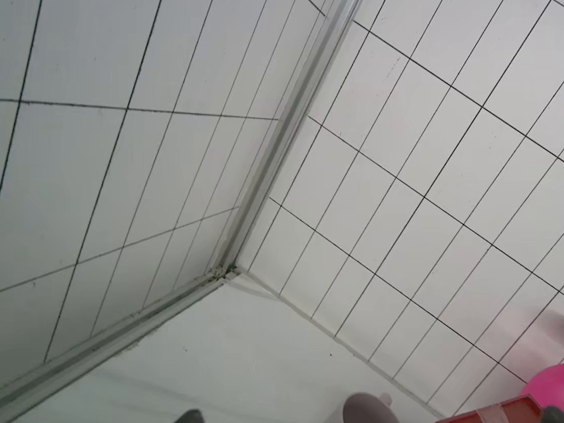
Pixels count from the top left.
Query: Work out which of pixel (467, 317) and pixel (383, 409) is closer to the camera.
Result: Pixel (383, 409).
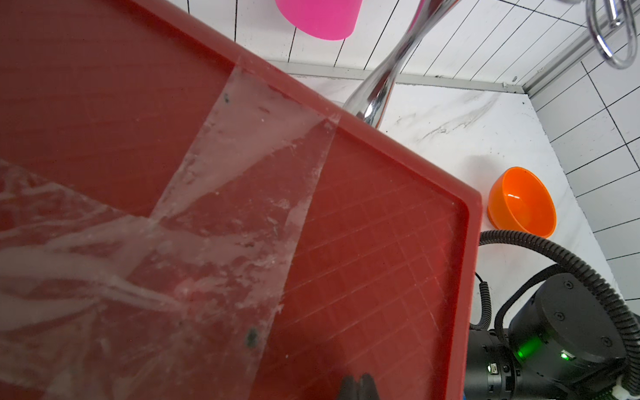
Query: Work out which of pixel (311, 138) and pixel (283, 245) is closer to the camera.
Result: Pixel (283, 245).
